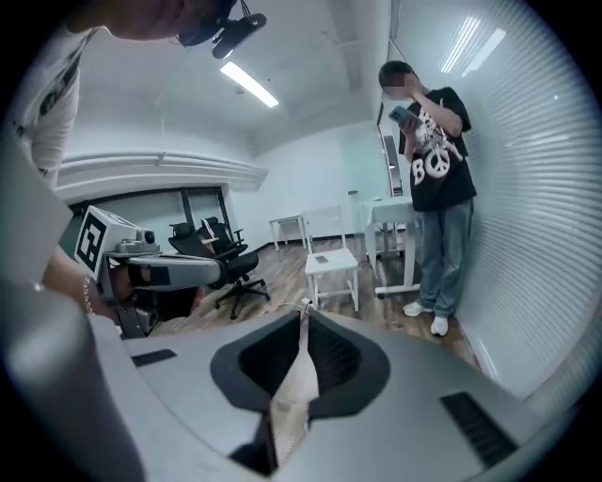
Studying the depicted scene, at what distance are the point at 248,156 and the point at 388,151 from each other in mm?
3184

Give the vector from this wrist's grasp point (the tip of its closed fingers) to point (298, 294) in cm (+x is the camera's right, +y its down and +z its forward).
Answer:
(-6.9, 49.4, 133.2)

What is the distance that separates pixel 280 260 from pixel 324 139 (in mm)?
2646

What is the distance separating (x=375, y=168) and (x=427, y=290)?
248.2 centimetres

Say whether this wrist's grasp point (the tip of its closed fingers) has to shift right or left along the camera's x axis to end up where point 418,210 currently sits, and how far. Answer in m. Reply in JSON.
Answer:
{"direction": "right", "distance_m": 0.620}

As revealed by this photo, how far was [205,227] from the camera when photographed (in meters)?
2.222

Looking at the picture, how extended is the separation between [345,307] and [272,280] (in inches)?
42.52

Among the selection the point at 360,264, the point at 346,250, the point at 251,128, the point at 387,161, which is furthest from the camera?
the point at 251,128

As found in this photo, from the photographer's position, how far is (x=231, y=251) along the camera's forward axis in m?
1.139

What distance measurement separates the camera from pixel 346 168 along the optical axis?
8.646 ft

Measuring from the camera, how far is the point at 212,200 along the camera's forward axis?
2.651 meters

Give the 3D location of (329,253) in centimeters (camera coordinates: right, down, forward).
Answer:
(21.1, 10.4, 124.9)

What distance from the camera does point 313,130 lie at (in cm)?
264.5

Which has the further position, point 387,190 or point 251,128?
point 251,128

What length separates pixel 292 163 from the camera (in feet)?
9.889

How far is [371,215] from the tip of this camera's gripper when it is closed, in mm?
869

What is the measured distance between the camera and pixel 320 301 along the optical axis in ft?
4.109

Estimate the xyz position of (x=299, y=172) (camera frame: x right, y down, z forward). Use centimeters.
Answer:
(-14.2, -155.9, 301.5)

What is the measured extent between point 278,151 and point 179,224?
278.4 centimetres

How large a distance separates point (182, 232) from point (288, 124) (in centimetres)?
321.8

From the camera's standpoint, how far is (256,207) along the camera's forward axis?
11.485ft

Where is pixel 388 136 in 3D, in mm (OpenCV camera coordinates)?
(1566, -2024, 2125)

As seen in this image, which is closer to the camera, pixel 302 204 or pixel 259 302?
pixel 259 302

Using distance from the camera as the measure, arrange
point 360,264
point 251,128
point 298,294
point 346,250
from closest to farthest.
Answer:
point 346,250
point 298,294
point 360,264
point 251,128

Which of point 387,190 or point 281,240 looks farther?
point 281,240

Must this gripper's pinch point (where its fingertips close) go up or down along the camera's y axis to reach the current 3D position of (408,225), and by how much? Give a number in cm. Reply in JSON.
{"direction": "up", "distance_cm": 17.0}

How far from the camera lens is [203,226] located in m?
2.232
